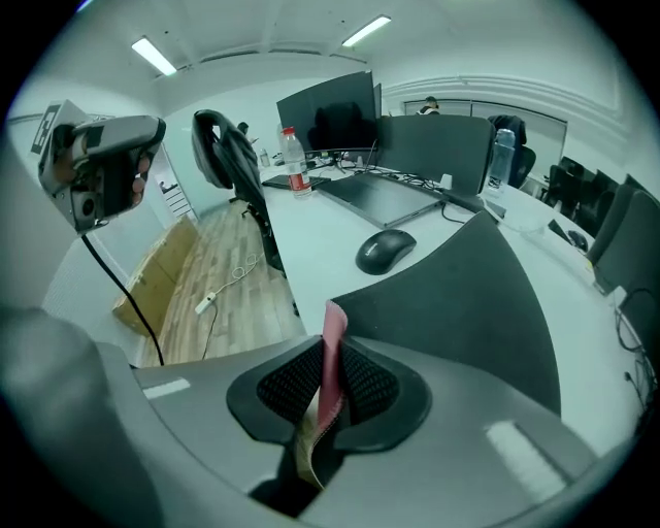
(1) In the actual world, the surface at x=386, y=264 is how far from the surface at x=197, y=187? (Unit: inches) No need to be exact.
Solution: It's about 167 in.
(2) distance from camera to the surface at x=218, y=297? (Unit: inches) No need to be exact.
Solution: Its depth is about 48 in.
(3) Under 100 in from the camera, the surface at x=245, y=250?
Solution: yes
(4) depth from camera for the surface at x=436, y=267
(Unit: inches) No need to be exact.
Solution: The camera is 8 in from the surface at x=436, y=267.
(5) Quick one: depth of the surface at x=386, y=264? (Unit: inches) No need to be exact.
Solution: Its depth is about 9 in.
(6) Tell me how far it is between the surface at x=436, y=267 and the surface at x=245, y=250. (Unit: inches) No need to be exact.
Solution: I get 74 in.
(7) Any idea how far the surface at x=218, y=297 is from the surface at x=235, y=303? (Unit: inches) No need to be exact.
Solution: Somewhere around 10 in.
